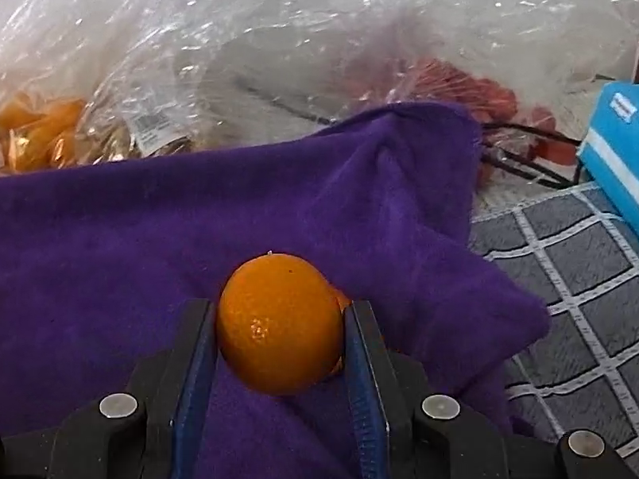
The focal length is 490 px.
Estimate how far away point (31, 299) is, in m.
0.230
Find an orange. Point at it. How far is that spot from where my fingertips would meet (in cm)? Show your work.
Where the fingertips would meet: at (283, 325), depth: about 12.9 cm
Orange: at (280, 335), depth: about 10.6 cm
Forward = object depth - fingertip depth = 10.6 - 12.9 = -2.3 cm
Right of the fingertips: about -0.1 cm
Down from the fingertips: about -0.4 cm
Straight-line distance = sqrt(forward^2 + right^2 + down^2) = sqrt((-2.3)^2 + (-0.1)^2 + (-0.4)^2) = 2.3 cm
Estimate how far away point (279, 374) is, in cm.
10.7
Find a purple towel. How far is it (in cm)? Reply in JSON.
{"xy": [73, 271], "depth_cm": 24.6}
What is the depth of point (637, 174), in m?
0.204
